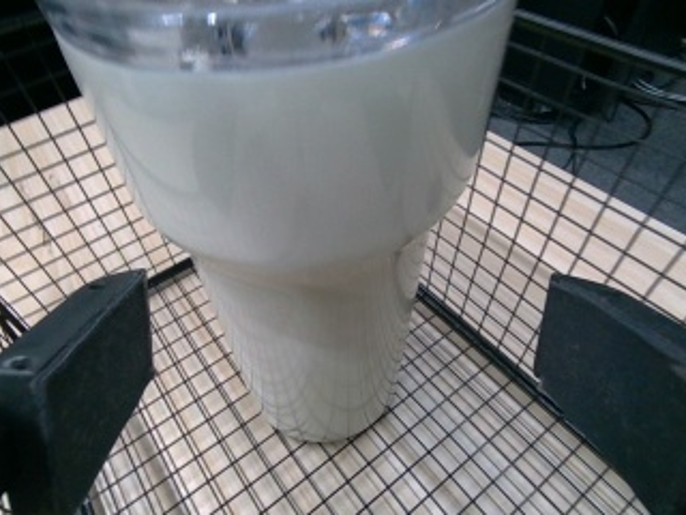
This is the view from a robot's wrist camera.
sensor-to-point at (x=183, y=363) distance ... 0.25m.
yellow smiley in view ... 0.
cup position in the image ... (x=294, y=215)
